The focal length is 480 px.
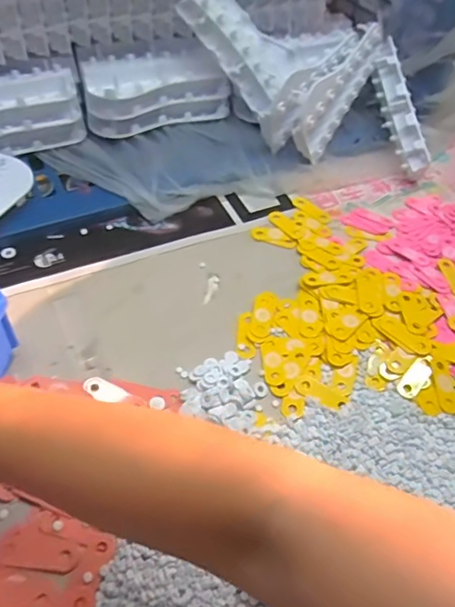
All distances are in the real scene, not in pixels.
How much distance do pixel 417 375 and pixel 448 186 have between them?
0.41 metres

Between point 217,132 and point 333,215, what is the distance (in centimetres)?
22.7

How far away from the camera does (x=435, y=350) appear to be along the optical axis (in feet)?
1.81

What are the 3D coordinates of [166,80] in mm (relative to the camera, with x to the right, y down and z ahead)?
(-92, -334, 726)

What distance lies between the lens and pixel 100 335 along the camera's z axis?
552 millimetres

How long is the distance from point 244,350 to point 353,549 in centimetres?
34.7

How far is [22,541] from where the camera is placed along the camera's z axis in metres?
0.41

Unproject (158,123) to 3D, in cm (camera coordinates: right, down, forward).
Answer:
(-11.0, -28.4, 76.5)

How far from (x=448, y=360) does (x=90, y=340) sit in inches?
15.98

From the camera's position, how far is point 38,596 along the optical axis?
1.256 ft

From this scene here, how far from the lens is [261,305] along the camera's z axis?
1.926 feet

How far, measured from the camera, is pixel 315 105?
0.69 meters

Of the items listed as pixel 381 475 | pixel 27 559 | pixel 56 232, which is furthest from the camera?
pixel 56 232

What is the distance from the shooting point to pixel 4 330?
47.7cm

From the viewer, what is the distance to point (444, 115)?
2.619 ft

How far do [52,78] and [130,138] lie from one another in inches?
5.28

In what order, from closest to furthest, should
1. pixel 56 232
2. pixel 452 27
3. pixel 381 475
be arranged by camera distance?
1. pixel 381 475
2. pixel 56 232
3. pixel 452 27

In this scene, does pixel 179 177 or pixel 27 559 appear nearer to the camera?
pixel 27 559

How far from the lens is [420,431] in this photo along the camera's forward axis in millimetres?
492

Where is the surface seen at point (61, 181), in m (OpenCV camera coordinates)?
(-0.234, -0.172, 0.681)

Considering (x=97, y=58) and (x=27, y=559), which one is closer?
(x=27, y=559)

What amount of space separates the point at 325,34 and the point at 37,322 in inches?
25.99

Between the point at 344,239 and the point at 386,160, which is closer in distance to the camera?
the point at 344,239
